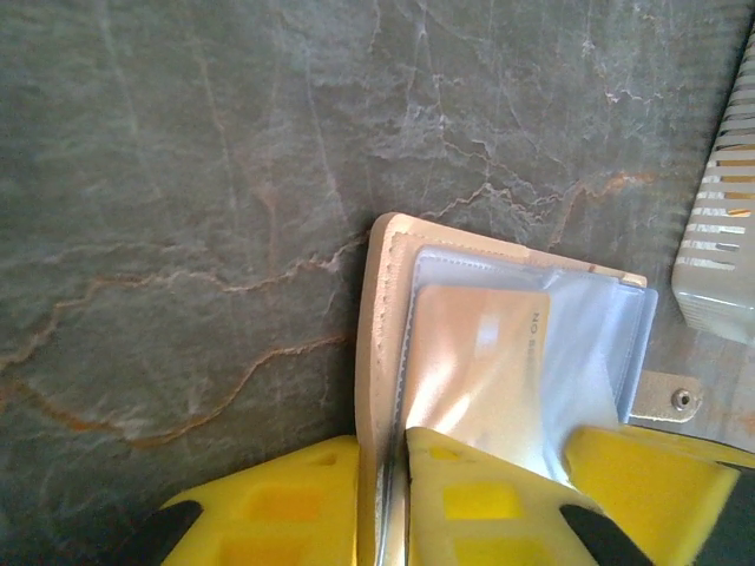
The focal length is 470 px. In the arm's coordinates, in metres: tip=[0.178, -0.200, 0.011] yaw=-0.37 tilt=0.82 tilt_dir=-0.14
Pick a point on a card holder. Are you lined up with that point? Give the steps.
Card holder: at (496, 342)
Going straight down, the gripper lands at: (377, 455)
Error right in the image: about 0.044 m
Error up in the image: about 0.011 m
Image right, in the arm's axes = (cos(yaw), sin(yaw)) = (cos(-0.37), sin(-0.37)) = (0.932, -0.362)
Image up, in the arm's axes = (-sin(yaw), cos(yaw)) = (0.362, 0.932)
Move = error right * image right + error up * image up = 0.044 * (0.932, -0.362) + 0.011 * (0.362, 0.932) = (0.045, -0.006) m
Target = tip + move = (0.178, -0.200) + (0.045, -0.006) = (0.223, -0.206) m
Distance to move = sqrt(0.045^2 + (-0.006)^2) = 0.045 m
Lined up (within 0.02 m)? 0.045 >= 0.02, so no
